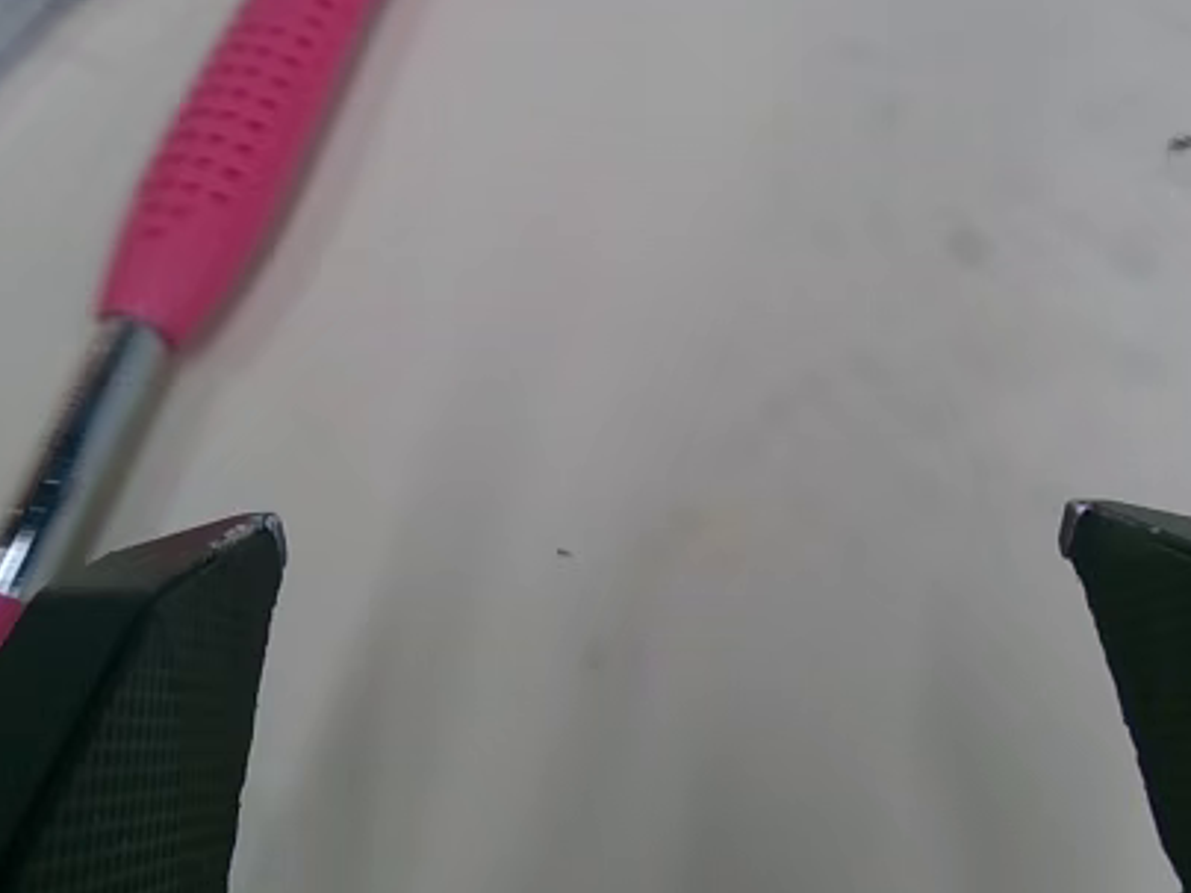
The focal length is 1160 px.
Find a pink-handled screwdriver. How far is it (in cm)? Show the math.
Position in the image: (225, 166)
Edge pixels: (124, 220), (240, 278)
Apparent span = √((240 − 124)² + (278 − 220)²) = 130 px
Physical span ≈ 1.9 cm
Depth = focal length × physical span / apparent span = 1160 × 1.9 / 130 = 17.0 cm
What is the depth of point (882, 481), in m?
0.166
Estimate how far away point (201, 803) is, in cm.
8.0
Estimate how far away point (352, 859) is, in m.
0.147
